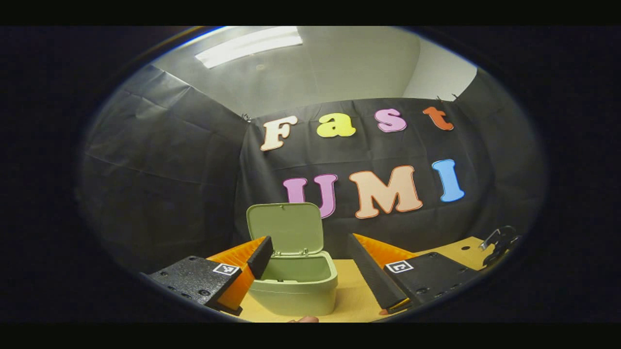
- Where in the image do you see a green desktop bin, and how far from the camera (in cm)?
- [295, 285], 18.6 cm
- does pixel [190, 184] exceed 29 cm in distance from the camera
- Yes.
- In this picture, how far from the camera is pixel [378, 142]? Report lengths in cm.
- Looking through the camera, pixel [378, 142] is about 74.2 cm away.
